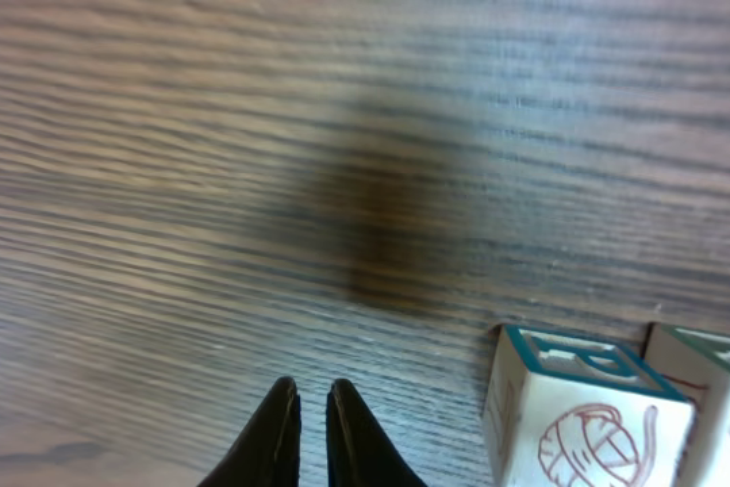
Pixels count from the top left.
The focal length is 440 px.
Operator: How big is the gap between the gripper tips and the blue-lettered cream block located at (587, 417) in centimeters? Leave out the unit.
Robot: 5.5
